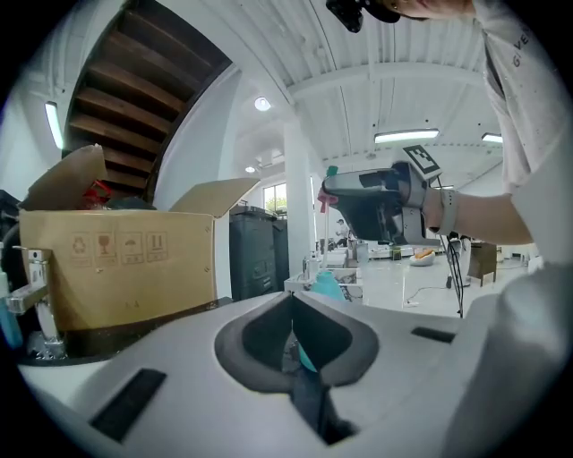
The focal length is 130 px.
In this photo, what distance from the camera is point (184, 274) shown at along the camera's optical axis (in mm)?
301

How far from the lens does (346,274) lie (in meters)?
1.000

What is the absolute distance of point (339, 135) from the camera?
2.106 metres

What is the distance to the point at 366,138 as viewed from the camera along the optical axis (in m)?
2.091

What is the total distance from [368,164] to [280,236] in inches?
123.14

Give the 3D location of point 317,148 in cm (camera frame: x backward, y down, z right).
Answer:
(-239.4, -151.2, 55.8)

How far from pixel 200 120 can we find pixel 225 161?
0.861 metres

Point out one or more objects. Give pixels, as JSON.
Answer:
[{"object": "dark staircase", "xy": [115, 98]}, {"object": "strip-lit white ceiling", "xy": [385, 54]}]

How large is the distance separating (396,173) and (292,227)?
1237 mm

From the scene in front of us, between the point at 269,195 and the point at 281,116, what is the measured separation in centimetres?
487.7

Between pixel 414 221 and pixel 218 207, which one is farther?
pixel 218 207

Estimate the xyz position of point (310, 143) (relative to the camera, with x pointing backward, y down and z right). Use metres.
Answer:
(-2.055, -1.398, 0.362)

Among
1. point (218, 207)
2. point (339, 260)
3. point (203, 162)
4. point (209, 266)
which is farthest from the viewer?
point (339, 260)

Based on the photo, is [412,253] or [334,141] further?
[412,253]

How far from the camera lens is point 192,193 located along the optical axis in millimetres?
674

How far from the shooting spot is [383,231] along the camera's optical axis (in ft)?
0.646

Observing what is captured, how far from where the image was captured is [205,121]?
0.906 meters

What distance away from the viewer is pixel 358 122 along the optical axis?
5.791 ft
